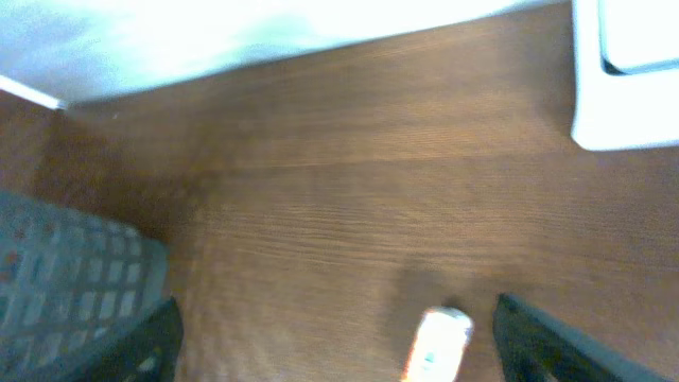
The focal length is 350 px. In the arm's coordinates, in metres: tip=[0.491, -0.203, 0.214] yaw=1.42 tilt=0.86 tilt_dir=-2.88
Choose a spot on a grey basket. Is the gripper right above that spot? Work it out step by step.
Grey basket: at (83, 270)
Going straight down, the gripper lands at: (450, 305)
Error right in the picture ≈ -0.335 m
Error up in the picture ≈ 0.030 m
Picture right, in the arm's axes = (cos(yaw), sin(yaw)) = (cos(1.42), sin(1.42)) = (0.150, 0.989)
Picture up, in the arm's axes = (-sin(yaw), cos(yaw)) = (-0.989, 0.150)
Move = error right · picture right + error up · picture up = -0.335 · (0.150, 0.989) + 0.030 · (-0.989, 0.150) = (-0.080, -0.327) m
Goal = tip + move = (0.491, -0.203) + (-0.080, -0.327) = (0.411, -0.530) m
Distance to move = √((-0.080)² + (-0.327)²) = 0.337 m
Lined up (within 0.02 m)? 0.337 ≥ 0.02, so no
